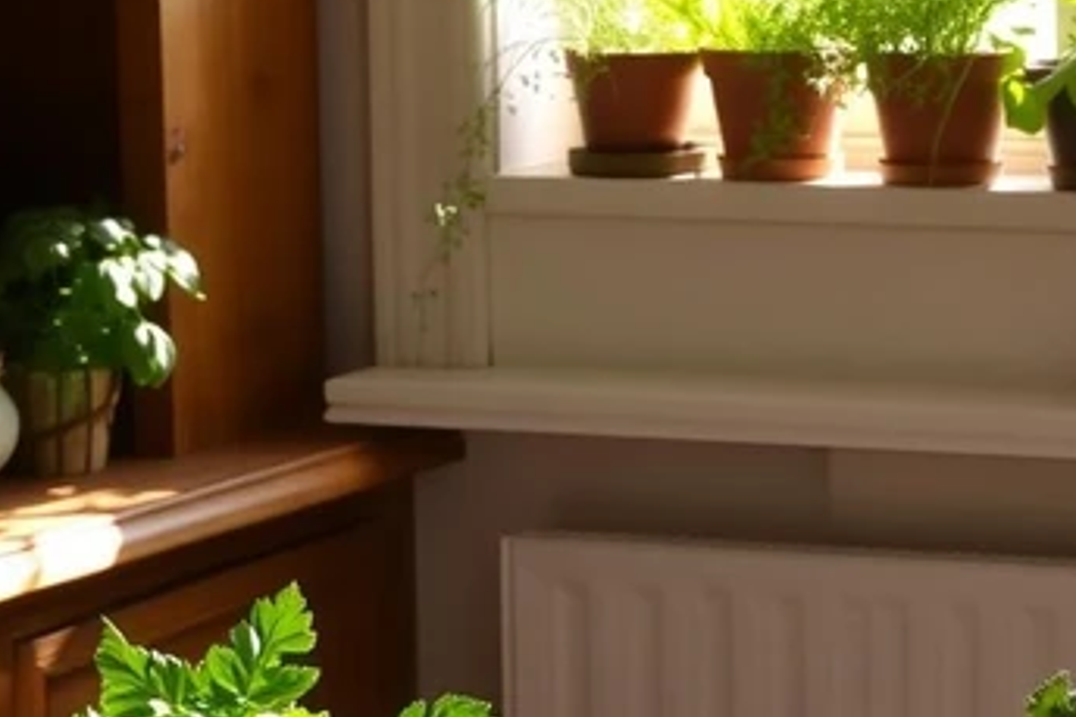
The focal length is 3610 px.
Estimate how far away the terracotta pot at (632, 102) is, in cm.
405.5
